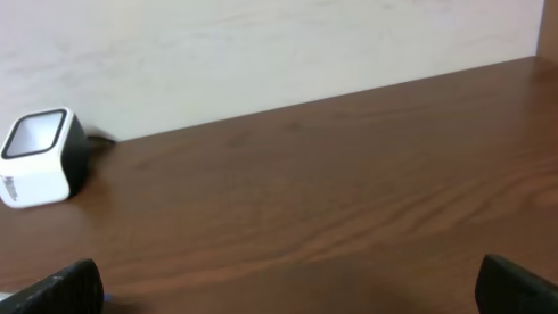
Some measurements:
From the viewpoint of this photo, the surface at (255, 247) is 34.8 cm away.
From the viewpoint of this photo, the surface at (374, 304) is 27.3 cm away.
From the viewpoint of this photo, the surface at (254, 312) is 28.5 cm away.
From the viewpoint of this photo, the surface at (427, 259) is 30.1 cm away.
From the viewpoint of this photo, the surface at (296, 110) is 60.2 cm away.
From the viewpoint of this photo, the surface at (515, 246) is 29.8 cm away.
